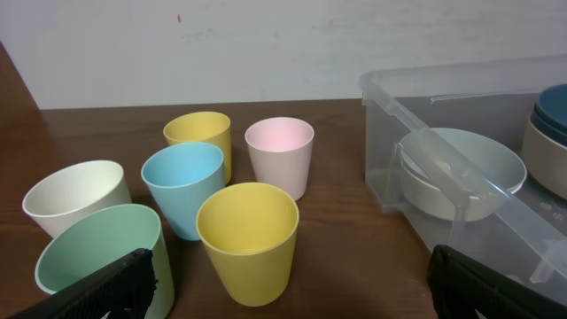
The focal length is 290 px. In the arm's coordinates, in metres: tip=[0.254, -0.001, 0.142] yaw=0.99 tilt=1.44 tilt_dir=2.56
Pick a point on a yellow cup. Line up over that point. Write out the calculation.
Yellow cup: pixel (249, 213)
Spot straight below the gripper: below the image
Offset right in the image ~ -0.032 m
Offset up in the image ~ 0.124 m
Image right, in the arm's axes = (cos(yaw), sin(yaw)) = (cos(0.99), sin(0.99)) = (0.549, 0.836)
Image up, in the arm's axes = (-sin(yaw), cos(yaw)) = (-0.836, 0.549)
Move = offset right * image right + offset up * image up = -0.032 * (0.549, 0.836) + 0.124 * (-0.836, 0.549) = (-0.121, 0.041) m
New position = tip + move = (0.254, -0.001) + (-0.121, 0.041) = (0.133, 0.040) m
Length of the move = sqrt((-0.121)**2 + 0.041**2) = 0.128 m
Already lined up (within 0.02 m)? 0.128 >= 0.02, so no
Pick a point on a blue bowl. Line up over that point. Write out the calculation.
Blue bowl: pixel (552, 100)
Spot straight below the gripper: below the image
Offset right in the image ~ 0.291 m
Offset up in the image ~ 0.235 m
Image right, in the arm's axes = (cos(yaw), sin(yaw)) = (cos(0.99), sin(0.99)) = (0.549, 0.836)
Image up, in the arm's axes = (-sin(yaw), cos(yaw)) = (-0.836, 0.549)
Move = offset right * image right + offset up * image up = 0.291 * (0.549, 0.836) + 0.235 * (-0.836, 0.549) = (-0.037, 0.372) m
New position = tip + move = (0.254, -0.001) + (-0.037, 0.372) = (0.217, 0.371) m
Length of the move = sqrt((-0.037)**2 + 0.372**2) = 0.374 m
Already lined up (within 0.02 m)? 0.374 >= 0.02, so no
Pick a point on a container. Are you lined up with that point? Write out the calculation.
Container: pixel (475, 97)
Spot straight below the gripper: below the image
Offset right in the image ~ 0.229 m
Offset up in the image ~ 0.270 m
Image right, in the arm's axes = (cos(yaw), sin(yaw)) = (cos(0.99), sin(0.99)) = (0.549, 0.836)
Image up, in the arm's axes = (-sin(yaw), cos(yaw)) = (-0.836, 0.549)
Move = offset right * image right + offset up * image up = 0.229 * (0.549, 0.836) + 0.270 * (-0.836, 0.549) = (-0.100, 0.340) m
New position = tip + move = (0.254, -0.001) + (-0.100, 0.340) = (0.154, 0.339) m
Length of the move = sqrt((-0.100)**2 + 0.340**2) = 0.354 m
Lined up (within 0.02 m)? 0.354 >= 0.02, so no
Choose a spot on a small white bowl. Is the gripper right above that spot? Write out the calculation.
Small white bowl: pixel (493, 158)
Spot straight below the gripper: below the image
Offset right in the image ~ 0.220 m
Offset up in the image ~ 0.195 m
Image right, in the arm's axes = (cos(yaw), sin(yaw)) = (cos(0.99), sin(0.99)) = (0.549, 0.836)
Image up, in the arm's axes = (-sin(yaw), cos(yaw)) = (-0.836, 0.549)
Move = offset right * image right + offset up * image up = 0.220 * (0.549, 0.836) + 0.195 * (-0.836, 0.549) = (-0.042, 0.291) m
New position = tip + move = (0.254, -0.001) + (-0.042, 0.291) = (0.212, 0.290) m
Length of the move = sqrt((-0.042)**2 + 0.291**2) = 0.294 m
Lined up (within 0.02 m)? 0.294 >= 0.02, so no
